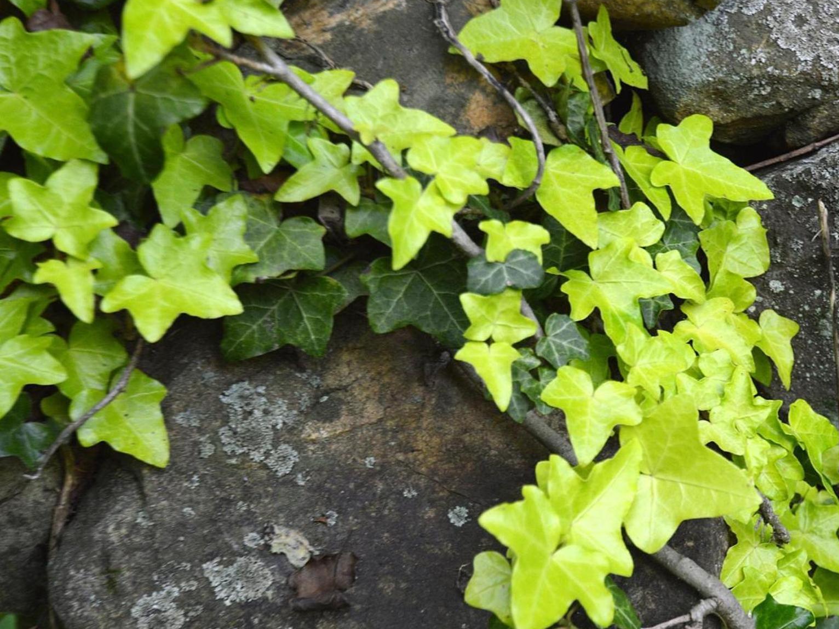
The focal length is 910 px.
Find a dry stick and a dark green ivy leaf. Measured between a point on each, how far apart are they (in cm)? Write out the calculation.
Dry stick: pixel (498, 86), depth ≈ 37.0 cm
Dark green ivy leaf: pixel (283, 316), depth ≈ 36.3 cm
Difference across the image ≈ 12.7 cm
Depth difference = 37.0 − 36.3 = 0.7 cm
Distance = √(difference across the image² + depth difference²) = √(12.7² + 0.7²) = 12.7 cm
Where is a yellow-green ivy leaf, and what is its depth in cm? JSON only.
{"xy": [679, 477], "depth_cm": 34.0}
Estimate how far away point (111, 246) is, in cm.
33.7
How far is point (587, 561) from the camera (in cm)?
30.8
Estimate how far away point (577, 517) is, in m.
0.320
